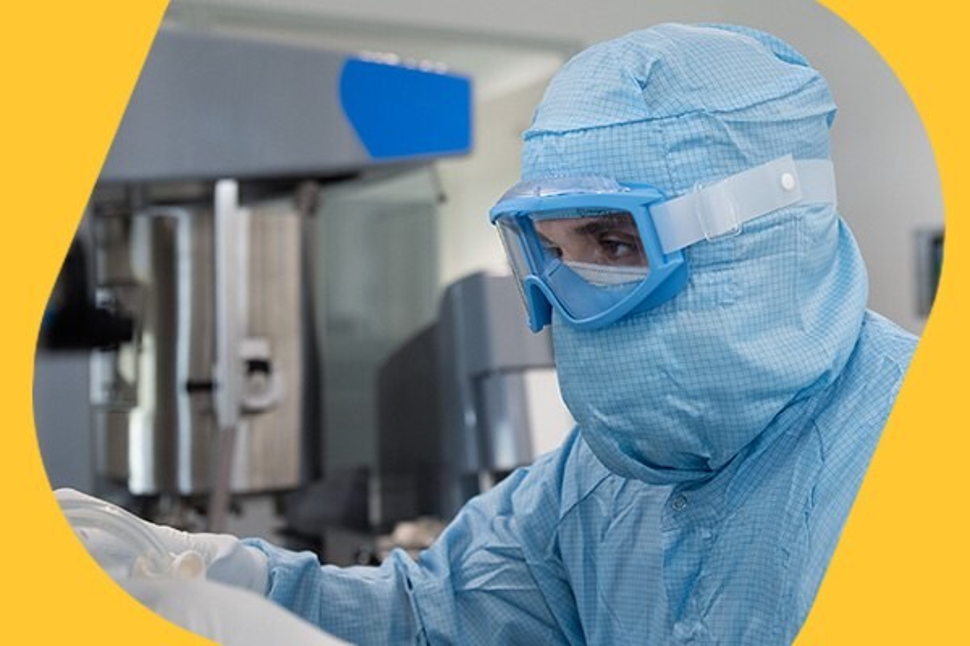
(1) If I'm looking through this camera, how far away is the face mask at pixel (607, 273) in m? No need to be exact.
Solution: roughly 1.5m
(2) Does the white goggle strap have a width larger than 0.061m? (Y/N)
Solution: N
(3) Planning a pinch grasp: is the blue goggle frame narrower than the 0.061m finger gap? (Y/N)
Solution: N
